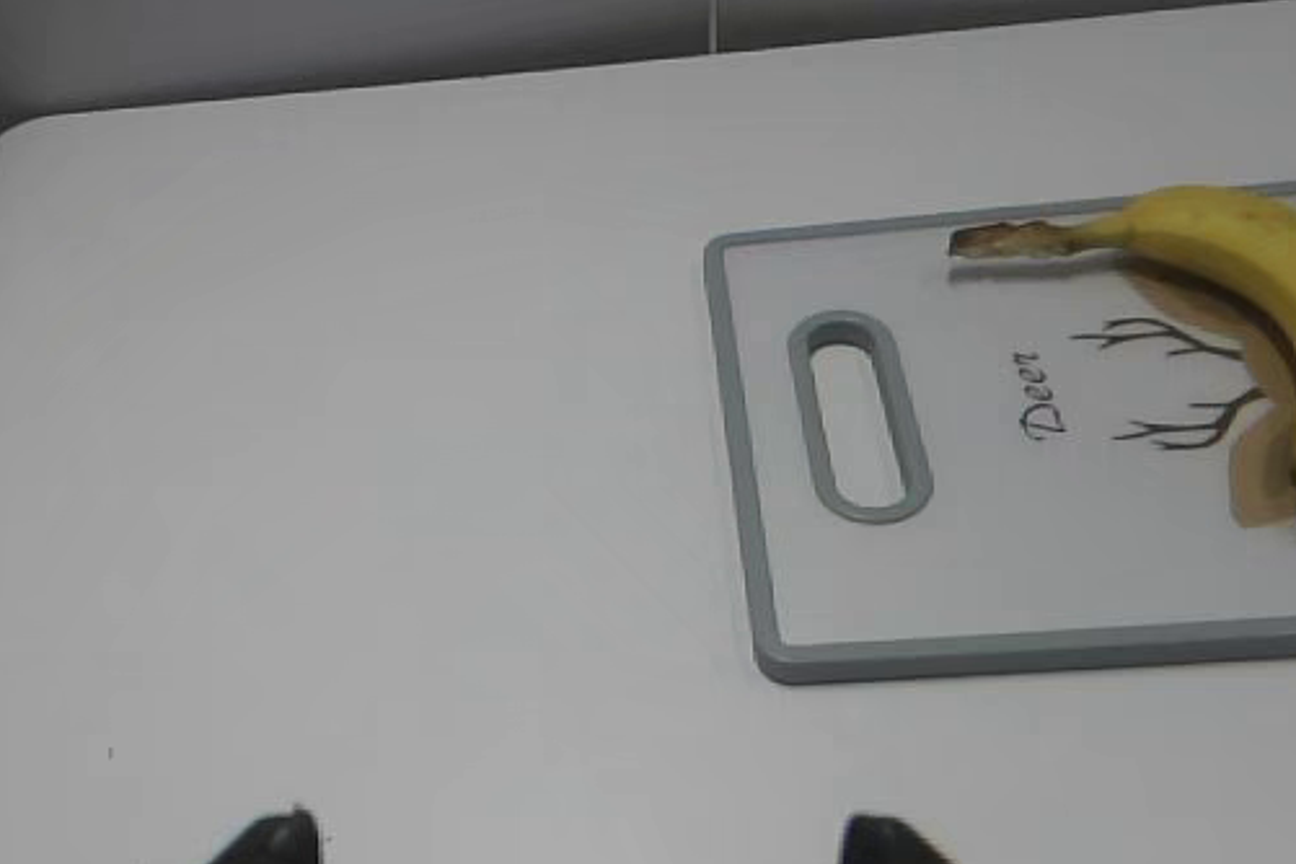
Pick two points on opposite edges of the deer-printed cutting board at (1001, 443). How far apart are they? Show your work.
Physical size ≈ 19.0 cm
Edge pixels: (734, 465), (1291, 421)
Size in the image = sqrt((1291 - 734)^2 + (465 - 421)^2) = 559 px
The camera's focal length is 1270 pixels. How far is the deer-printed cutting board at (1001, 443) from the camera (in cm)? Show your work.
Distance from the camera = focal length * physical size / size in the image = 1270 * 19.0 / 559 = 43.2 cm
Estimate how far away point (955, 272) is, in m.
0.512
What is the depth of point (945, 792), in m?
0.371
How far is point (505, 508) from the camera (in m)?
0.463
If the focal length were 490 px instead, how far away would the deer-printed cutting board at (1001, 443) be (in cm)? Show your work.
Distance from the camera = focal length * physical size / size in the image = 490 * 19.0 / 559 = 16.7 cm
